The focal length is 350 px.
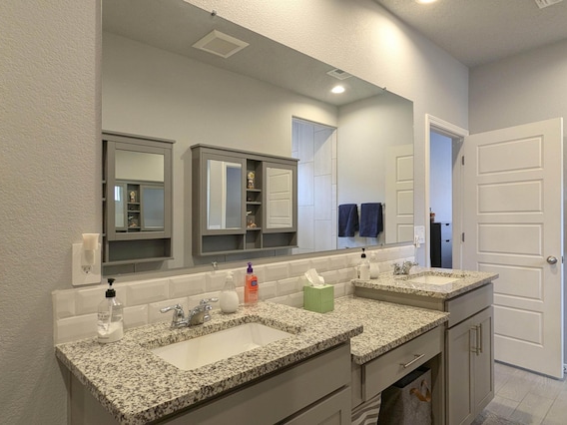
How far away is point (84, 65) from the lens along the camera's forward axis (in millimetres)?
1173

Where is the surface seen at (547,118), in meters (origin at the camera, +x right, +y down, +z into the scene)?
(2.36, -0.85, 3.21)

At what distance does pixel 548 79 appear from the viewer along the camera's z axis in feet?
10.5

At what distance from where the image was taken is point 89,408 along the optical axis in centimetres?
97

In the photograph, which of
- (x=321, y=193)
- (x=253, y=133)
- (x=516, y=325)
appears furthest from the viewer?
(x=516, y=325)

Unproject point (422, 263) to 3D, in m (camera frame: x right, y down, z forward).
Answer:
(1.12, 0.41, 2.85)

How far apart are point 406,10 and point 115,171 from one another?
7.81 feet

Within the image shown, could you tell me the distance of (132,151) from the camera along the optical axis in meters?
1.31

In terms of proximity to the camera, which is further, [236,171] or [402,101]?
[402,101]

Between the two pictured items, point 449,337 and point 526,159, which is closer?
point 449,337

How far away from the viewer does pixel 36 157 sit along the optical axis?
42.0 inches

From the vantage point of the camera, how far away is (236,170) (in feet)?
5.32

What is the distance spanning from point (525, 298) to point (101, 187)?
11.2 ft

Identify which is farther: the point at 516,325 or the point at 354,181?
the point at 516,325

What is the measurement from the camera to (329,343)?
1130 millimetres

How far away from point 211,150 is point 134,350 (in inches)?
33.6

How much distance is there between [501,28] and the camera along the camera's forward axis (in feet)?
9.44

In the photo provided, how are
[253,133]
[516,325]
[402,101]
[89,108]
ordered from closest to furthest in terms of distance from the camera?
1. [89,108]
2. [253,133]
3. [402,101]
4. [516,325]

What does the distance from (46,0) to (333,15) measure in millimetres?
1578

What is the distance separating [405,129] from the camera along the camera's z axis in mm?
2684

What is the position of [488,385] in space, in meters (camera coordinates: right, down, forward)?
(1.30, 1.10, 2.27)

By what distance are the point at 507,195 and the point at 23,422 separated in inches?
142

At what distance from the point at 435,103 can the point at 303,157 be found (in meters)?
1.82
